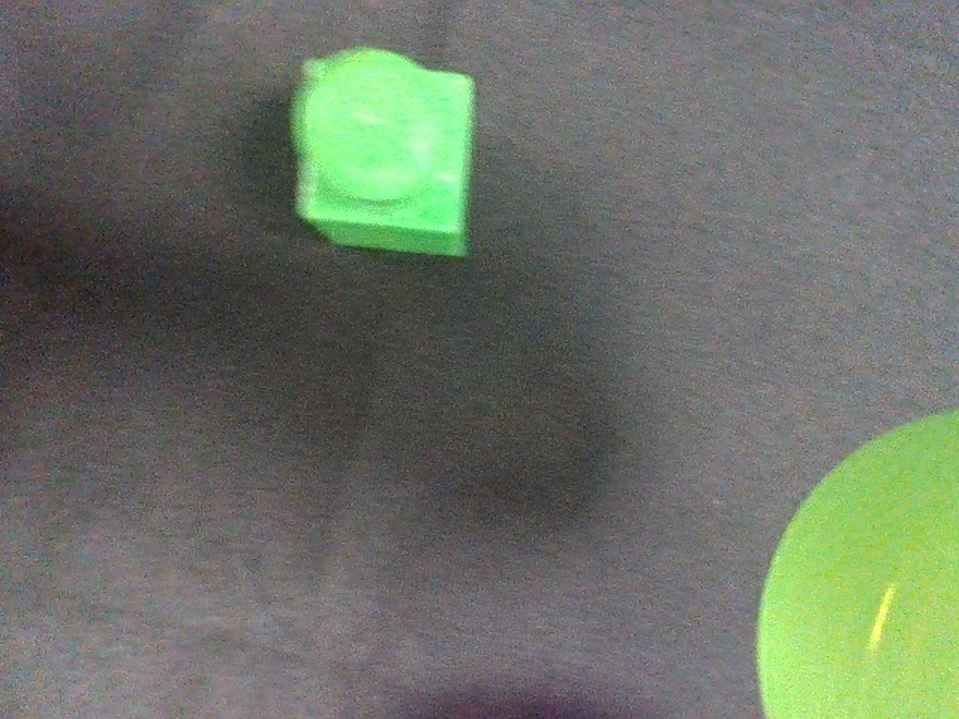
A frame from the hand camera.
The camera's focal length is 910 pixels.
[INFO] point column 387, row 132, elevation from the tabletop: 0.058 m.
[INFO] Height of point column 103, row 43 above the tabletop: 0.000 m.
